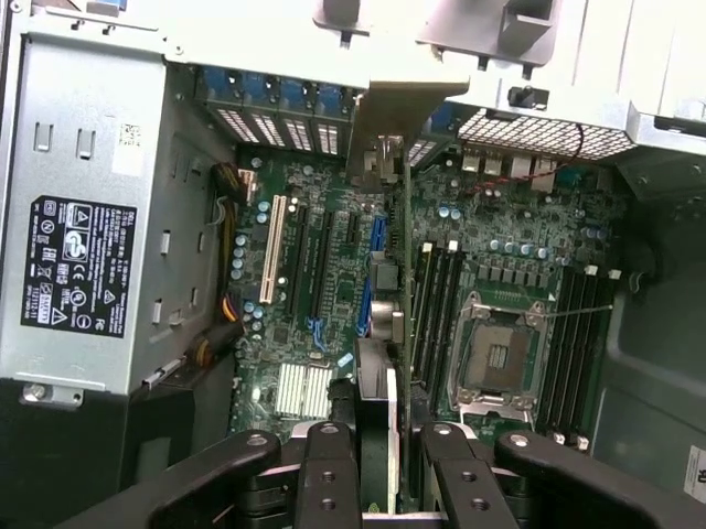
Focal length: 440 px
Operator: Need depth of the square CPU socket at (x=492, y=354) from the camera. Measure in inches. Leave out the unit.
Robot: 14.4
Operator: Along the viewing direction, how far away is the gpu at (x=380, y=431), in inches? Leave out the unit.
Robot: 4.7
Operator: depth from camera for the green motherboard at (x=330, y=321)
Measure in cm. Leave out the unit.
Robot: 36.0
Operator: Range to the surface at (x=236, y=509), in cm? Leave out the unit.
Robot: 9.5
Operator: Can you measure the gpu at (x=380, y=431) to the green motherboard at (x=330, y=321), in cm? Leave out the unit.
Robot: 24.1
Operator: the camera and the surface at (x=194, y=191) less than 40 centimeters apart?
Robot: Yes
